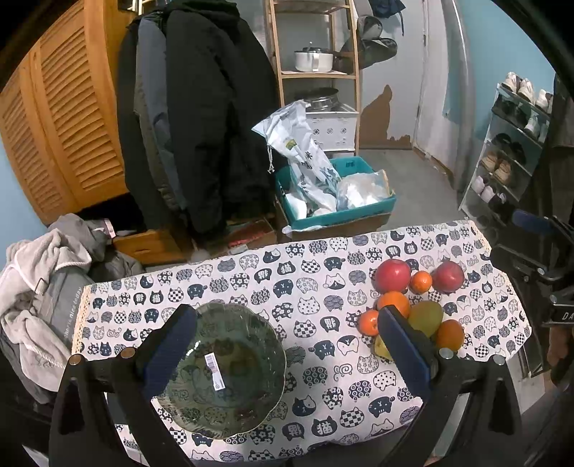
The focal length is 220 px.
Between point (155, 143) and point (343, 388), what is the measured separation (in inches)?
26.80

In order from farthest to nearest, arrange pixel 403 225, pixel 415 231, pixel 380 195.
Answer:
pixel 403 225 > pixel 380 195 > pixel 415 231

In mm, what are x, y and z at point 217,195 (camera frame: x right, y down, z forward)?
(-201, -139, 617)

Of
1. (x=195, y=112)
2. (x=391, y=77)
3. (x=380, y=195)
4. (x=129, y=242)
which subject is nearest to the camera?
(x=195, y=112)

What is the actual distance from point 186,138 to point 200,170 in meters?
0.095

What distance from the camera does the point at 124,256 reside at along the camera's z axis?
808 mm

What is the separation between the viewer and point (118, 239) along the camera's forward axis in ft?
2.549

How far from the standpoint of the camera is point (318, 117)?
68.4cm

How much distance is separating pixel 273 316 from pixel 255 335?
4.9cm

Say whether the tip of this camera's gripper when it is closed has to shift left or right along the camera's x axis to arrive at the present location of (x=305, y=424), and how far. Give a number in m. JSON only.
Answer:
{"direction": "right", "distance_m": 0.029}

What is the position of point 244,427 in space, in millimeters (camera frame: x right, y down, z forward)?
(-64, 290, 251)

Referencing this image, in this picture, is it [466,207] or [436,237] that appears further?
[466,207]

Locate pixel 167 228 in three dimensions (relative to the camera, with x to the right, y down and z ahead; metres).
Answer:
(-0.467, -0.055, 0.784)

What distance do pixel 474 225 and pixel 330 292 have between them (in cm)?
50.6

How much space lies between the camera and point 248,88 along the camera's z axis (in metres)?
0.493

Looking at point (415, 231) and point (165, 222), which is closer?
point (415, 231)

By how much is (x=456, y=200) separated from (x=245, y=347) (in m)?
1.569

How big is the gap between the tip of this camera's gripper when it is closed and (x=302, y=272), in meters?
0.314

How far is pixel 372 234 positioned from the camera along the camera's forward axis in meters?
0.491

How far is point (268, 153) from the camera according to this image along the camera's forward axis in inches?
21.70

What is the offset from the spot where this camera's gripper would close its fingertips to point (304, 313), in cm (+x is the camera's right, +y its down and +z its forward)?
(3.4, 9.2, 24.8)

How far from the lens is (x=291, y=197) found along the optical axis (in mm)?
695

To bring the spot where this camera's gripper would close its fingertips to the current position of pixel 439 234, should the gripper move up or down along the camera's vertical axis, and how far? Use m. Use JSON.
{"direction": "up", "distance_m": 0.055}

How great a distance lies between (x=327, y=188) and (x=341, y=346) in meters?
0.464

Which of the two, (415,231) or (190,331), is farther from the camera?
(415,231)

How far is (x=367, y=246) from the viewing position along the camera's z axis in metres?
0.480

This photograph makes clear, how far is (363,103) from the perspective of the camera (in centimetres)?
136.0
